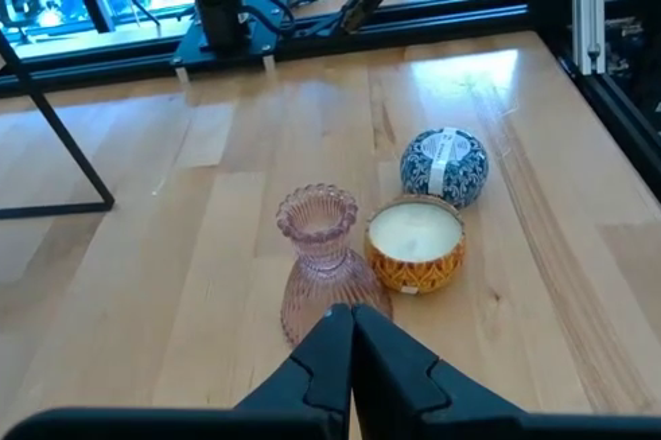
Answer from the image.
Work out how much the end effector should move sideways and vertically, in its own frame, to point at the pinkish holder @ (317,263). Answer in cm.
You'd move 0.5 centimeters left and 2.8 centimeters down.
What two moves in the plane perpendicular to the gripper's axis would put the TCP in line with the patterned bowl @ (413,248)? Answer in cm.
You'd move 5.3 centimeters right and 3.4 centimeters down.
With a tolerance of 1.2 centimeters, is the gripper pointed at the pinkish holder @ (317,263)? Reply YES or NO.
NO.
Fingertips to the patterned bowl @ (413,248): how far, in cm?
Around 16.0 centimeters to the patterned bowl @ (413,248).
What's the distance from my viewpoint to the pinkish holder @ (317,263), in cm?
It's roughly 22.2 centimeters from the lens.
